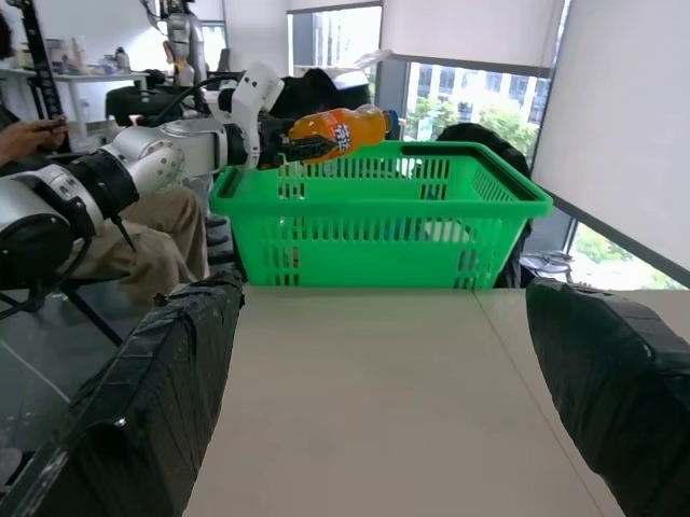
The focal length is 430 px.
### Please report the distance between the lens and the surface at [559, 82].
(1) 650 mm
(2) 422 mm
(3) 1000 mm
3

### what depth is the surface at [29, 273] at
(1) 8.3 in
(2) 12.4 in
2

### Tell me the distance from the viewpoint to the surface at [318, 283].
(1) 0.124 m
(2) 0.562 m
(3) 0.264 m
2

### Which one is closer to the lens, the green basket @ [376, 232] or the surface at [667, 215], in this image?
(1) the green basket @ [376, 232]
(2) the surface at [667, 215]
1

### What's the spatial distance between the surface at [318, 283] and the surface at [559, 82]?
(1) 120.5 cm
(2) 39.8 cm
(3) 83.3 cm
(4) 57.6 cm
3

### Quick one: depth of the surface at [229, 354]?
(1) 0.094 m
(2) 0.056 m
1

